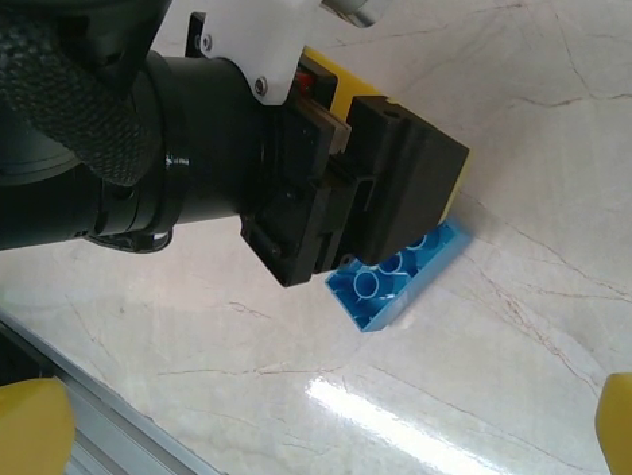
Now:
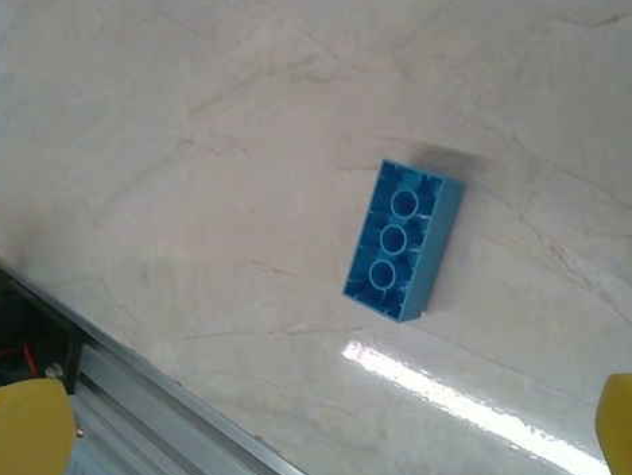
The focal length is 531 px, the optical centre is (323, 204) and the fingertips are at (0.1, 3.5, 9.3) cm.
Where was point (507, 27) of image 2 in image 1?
[474, 101]
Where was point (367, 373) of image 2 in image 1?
[335, 414]
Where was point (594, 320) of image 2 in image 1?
[545, 371]
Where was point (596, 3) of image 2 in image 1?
[551, 87]
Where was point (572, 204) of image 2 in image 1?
[527, 264]
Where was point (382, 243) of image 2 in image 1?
[356, 287]
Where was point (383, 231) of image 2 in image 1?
[357, 276]
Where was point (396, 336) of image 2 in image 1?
[365, 380]
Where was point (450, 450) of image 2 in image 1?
out of view
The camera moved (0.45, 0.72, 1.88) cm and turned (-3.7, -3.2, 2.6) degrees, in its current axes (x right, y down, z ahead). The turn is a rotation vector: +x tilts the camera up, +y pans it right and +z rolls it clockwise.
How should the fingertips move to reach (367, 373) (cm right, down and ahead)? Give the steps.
Match in image 1: (335, 414)
Lens distortion: small
Corrected for the turn = (335, 414) rotated by (3.7, 3.2, -2.6) degrees = (373, 374)
Parallax in x = 373 - 367 = 6 px, too small to triangulate
Depth ≈ 25.4 cm
Right of the camera = (x - centre x) · depth / focal length = (367 - 323) · 25.4 / 531 = 2.1 cm
Down from the camera = (y - centre y) · depth / focal length = (373 - 204) · 25.4 / 531 = 8.1 cm
Offset = (right, down, depth) - fingertips = (2.1, 8.1, 25.4) - (0.1, 3.5, 9.3) = (2.0, 4.6, 16.1) cm
Between the fingers? no
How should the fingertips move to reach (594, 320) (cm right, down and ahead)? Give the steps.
Match in image 1: (545, 371)
Lens distortion: small, but there's too little parallax to triangulate reliably
Depth ≈ 19.7 cm
Right of the camera = (x - centre x) · depth / focal length = (594 - 323) · 19.7 / 531 = 10.1 cm
Down from the camera = (y - centre y) · depth / focal length = (320 - 204) · 19.7 / 531 = 4.3 cm
Offset = (right, down, depth) - fingertips = (10.1, 4.3, 19.7) - (0.1, 3.5, 9.3) = (10.0, 0.8, 10.4) cm
Between the fingers? no
